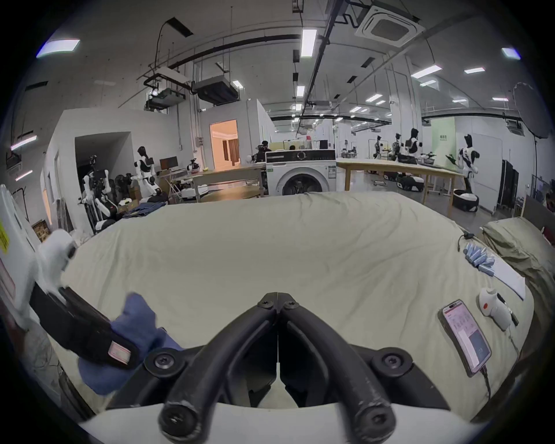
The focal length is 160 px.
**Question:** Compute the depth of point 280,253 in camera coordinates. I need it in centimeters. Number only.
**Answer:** 42.3

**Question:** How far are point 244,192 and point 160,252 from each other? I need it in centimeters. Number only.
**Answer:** 145.4

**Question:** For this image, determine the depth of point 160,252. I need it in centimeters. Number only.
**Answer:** 45.6

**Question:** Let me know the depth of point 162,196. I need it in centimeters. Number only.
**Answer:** 315.0

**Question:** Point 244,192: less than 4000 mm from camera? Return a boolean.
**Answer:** True

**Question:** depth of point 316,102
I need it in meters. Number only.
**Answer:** 6.682

